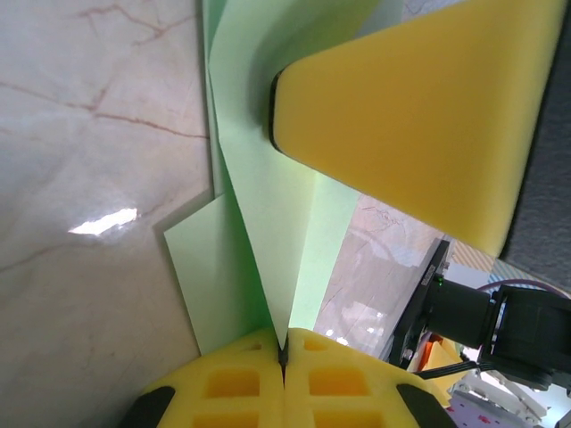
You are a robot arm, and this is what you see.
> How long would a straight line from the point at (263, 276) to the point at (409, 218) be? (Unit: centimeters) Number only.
17.6
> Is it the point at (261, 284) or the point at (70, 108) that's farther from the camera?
point at (261, 284)
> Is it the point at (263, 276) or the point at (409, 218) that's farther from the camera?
point at (409, 218)
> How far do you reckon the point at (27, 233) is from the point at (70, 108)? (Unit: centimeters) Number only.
1.5
